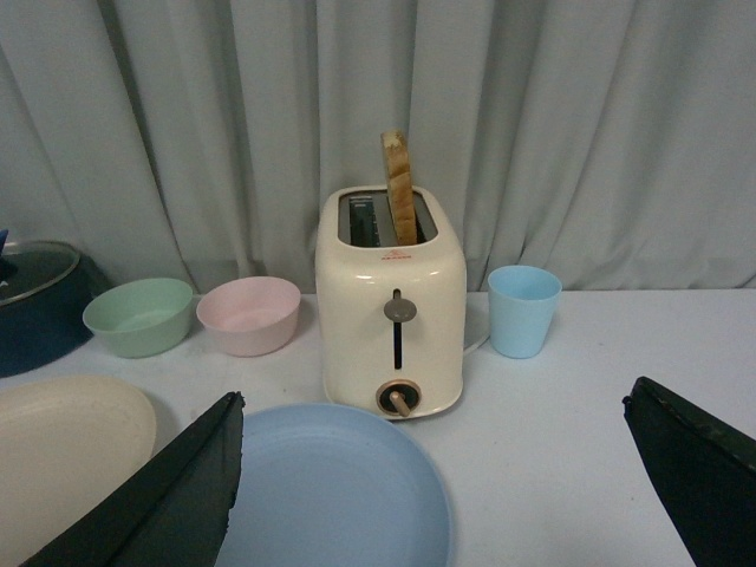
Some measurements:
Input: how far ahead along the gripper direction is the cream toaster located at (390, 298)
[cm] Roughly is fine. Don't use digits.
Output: Twenty-four centimetres.
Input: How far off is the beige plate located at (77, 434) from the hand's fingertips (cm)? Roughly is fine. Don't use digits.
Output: Forty-five centimetres.
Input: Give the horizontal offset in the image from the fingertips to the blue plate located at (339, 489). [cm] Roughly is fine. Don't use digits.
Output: Four centimetres to the left.
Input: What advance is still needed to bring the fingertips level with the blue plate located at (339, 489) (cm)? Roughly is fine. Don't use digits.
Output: Seventeen centimetres.
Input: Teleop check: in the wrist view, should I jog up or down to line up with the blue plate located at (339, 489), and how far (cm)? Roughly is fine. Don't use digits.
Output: Twenty-six centimetres down.
